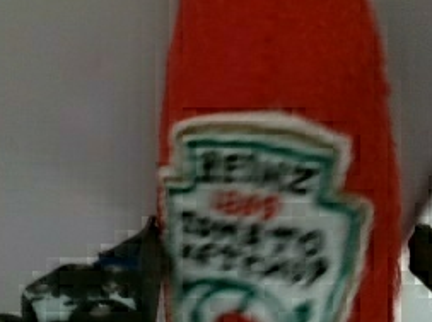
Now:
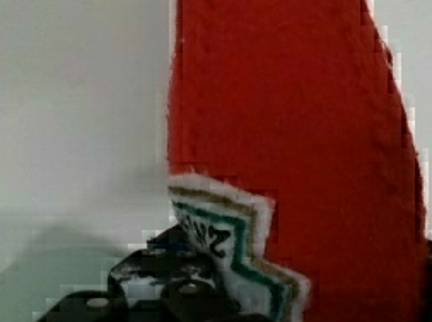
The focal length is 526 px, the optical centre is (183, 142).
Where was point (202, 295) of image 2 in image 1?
on the gripper
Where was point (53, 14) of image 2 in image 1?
out of view
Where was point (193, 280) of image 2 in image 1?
on the gripper
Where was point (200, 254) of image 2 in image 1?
on the gripper
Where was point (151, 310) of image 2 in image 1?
on the gripper
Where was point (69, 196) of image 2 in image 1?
out of view
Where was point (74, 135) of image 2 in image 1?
out of view
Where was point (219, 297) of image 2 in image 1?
on the gripper
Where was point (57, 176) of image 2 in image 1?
out of view
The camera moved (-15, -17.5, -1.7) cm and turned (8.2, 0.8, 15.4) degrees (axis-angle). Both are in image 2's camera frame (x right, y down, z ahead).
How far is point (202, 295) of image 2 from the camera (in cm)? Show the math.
In image 1: it moves with the camera, so can't triangulate
Depth by eye: about 10.6 cm
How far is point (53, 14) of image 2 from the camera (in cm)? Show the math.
In image 1: out of view, so can't triangulate
Depth by eye: about 27.2 cm
